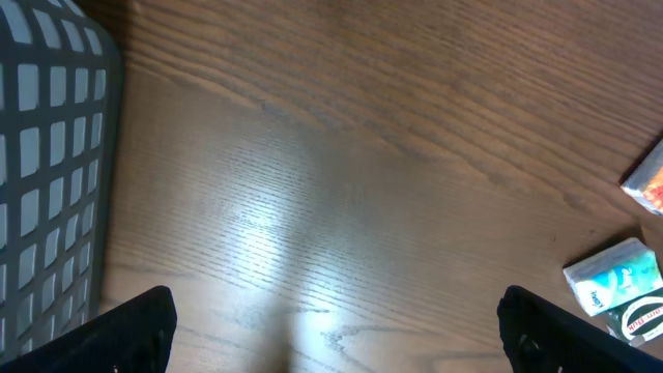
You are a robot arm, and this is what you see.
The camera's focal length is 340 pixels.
Question: Required end-effector translation to the dark green packet?
Answer: Right: 31 cm / down: 21 cm / forward: 18 cm.

